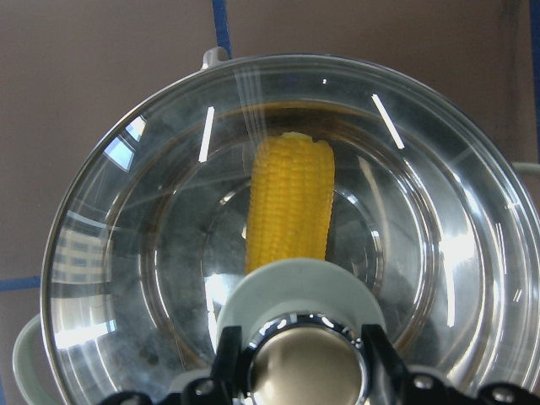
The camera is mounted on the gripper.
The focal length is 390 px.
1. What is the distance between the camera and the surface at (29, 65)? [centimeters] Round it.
31 centimeters.
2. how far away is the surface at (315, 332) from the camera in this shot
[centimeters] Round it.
13 centimeters.
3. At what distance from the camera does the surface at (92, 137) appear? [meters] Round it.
0.31 meters.
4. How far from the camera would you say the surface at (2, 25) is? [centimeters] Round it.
31 centimeters.
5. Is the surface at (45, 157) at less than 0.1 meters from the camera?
Nope.
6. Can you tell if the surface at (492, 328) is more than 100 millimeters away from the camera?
Yep.
